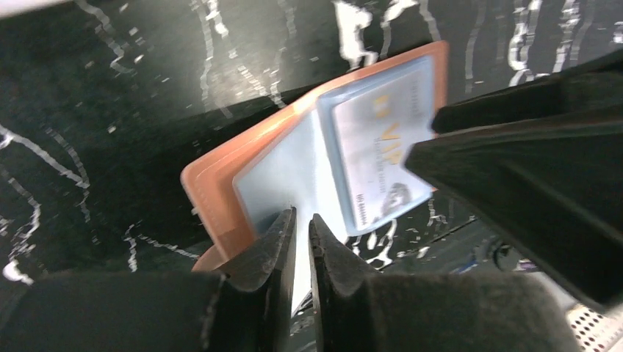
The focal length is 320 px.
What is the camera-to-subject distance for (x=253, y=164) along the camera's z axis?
13.5 cm

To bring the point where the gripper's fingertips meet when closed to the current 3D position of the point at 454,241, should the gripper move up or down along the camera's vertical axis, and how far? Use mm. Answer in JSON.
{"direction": "down", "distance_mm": 41}

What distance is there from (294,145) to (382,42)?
0.232 ft

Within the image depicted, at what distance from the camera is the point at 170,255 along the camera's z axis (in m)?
0.16

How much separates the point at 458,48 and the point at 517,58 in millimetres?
64

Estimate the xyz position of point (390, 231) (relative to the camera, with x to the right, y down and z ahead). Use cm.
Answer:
(6.4, 3.9, 24.0)

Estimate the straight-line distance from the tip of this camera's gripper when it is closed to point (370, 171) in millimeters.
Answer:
54

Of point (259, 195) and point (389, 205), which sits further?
point (389, 205)

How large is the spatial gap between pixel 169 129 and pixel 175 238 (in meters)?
0.06

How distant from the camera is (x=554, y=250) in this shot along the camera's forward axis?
11.1 cm

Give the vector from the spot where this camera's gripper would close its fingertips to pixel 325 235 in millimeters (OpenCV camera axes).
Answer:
(9, 2, -39)

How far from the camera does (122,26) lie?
0.360 feet

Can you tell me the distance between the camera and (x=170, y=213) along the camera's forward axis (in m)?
0.15

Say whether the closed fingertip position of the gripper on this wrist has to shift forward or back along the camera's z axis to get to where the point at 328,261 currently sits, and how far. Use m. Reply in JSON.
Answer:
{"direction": "back", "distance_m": 0.062}

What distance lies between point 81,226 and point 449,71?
0.694ft

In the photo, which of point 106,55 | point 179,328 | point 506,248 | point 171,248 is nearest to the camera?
point 179,328

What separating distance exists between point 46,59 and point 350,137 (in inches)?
4.96

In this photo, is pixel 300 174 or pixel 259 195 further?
pixel 300 174

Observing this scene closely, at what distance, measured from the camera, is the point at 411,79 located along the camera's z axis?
0.551ft

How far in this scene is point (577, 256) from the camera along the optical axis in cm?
10.8

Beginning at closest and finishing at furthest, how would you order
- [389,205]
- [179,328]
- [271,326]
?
[179,328]
[271,326]
[389,205]

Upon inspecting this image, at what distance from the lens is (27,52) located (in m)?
0.10

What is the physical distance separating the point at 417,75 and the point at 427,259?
18.5 centimetres

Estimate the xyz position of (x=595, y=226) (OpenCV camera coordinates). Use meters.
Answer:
(0.091, 0.015, 0.098)

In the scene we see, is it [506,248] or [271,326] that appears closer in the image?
[271,326]

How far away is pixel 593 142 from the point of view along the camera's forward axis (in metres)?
0.09

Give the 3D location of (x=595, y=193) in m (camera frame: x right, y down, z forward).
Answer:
(0.091, 0.004, 0.099)
